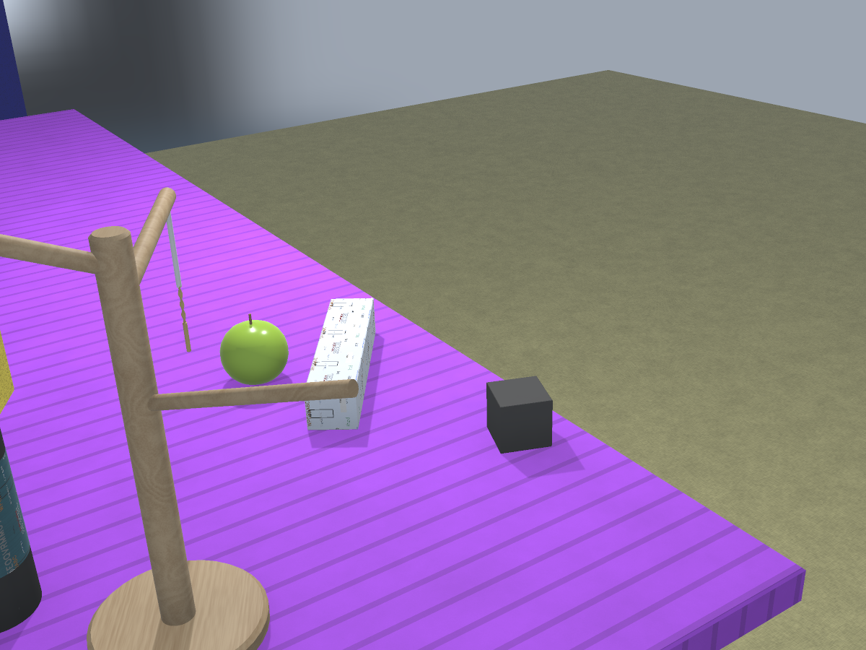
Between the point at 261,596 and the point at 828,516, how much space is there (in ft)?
6.142

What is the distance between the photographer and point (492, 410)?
82.2 centimetres

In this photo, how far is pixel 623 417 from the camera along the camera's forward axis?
2629 mm

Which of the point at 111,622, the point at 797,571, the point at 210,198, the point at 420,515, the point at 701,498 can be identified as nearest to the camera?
the point at 111,622

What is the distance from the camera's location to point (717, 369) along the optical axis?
9.357 feet

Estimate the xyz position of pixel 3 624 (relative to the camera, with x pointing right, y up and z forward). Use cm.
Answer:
(-27.6, -19.3, 63.9)

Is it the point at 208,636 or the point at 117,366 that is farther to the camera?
the point at 208,636

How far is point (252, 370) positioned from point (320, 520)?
0.211 m

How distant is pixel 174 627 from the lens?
619 mm

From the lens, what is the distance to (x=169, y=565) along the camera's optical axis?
601 millimetres

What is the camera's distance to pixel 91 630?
61.9 centimetres

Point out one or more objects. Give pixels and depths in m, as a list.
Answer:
- block [519, 414]: 0.799 m
- box [342, 362]: 0.884 m

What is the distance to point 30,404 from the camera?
3.001 feet

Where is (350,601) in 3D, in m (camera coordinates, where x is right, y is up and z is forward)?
(-0.055, -0.183, 0.656)

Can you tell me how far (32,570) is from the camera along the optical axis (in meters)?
0.654

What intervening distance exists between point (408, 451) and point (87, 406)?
1.015ft

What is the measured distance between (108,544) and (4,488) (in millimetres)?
121

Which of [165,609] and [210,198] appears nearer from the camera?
[165,609]
